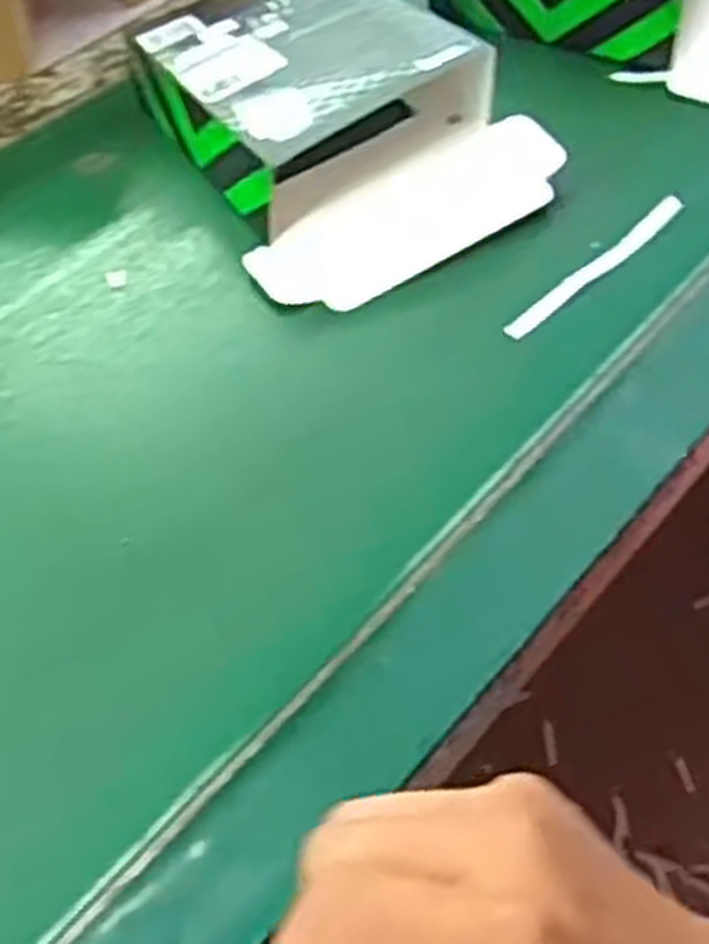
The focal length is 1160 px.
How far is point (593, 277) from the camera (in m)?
0.636
